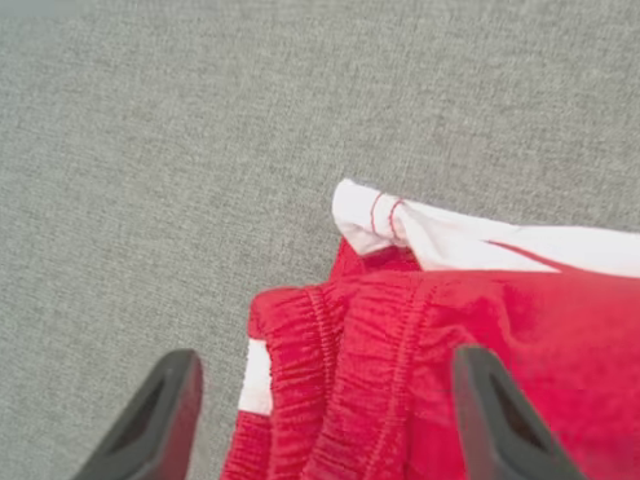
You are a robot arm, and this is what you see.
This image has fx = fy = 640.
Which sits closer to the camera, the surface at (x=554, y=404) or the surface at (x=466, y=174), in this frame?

Of the two, the surface at (x=554, y=404) and the surface at (x=466, y=174), the one nearest the camera is the surface at (x=554, y=404).

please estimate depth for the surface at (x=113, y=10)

As far as I can tell, the surface at (x=113, y=10) is 27.5 cm from the camera.

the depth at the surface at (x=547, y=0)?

The surface at (x=547, y=0) lies at roughly 20.1 cm from the camera.

